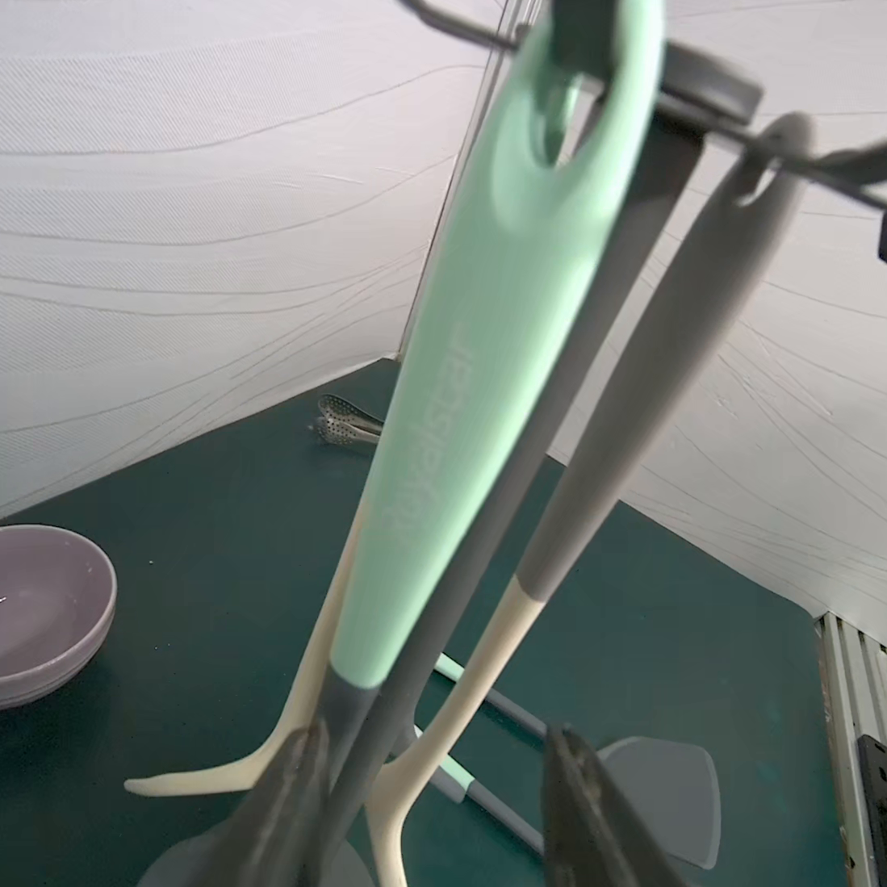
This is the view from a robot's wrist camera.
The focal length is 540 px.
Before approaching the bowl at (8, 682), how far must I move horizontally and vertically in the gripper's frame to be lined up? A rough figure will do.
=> Left by 9 inches and down by 6 inches.
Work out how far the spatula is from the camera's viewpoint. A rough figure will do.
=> About 3 inches.
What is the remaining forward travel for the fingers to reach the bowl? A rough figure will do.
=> About 6 inches.
